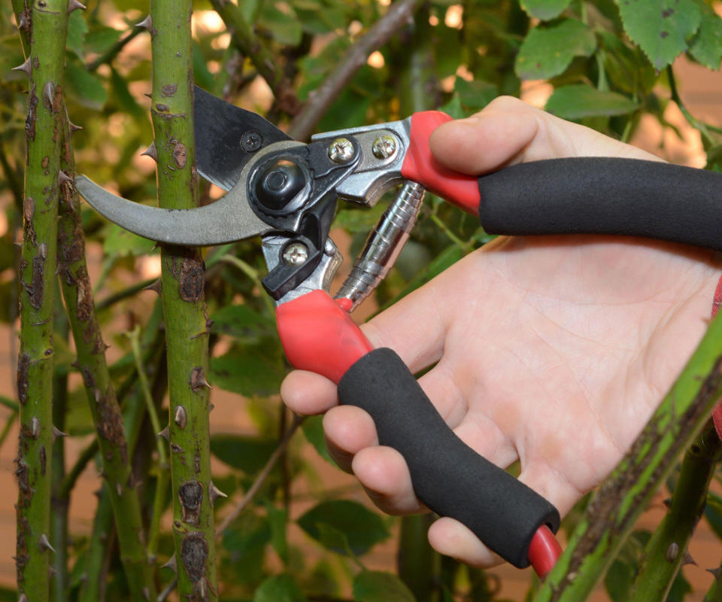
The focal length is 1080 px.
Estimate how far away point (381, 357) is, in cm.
35.5
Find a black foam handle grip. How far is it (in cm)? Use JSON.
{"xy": [445, 460], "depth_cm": 33.6}
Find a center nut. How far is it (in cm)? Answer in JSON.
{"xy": [279, 184], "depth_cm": 36.2}
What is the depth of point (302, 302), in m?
0.364
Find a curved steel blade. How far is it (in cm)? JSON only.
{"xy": [179, 220], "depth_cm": 33.9}
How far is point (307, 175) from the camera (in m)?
0.370
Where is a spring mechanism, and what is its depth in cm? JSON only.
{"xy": [383, 244], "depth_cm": 36.6}
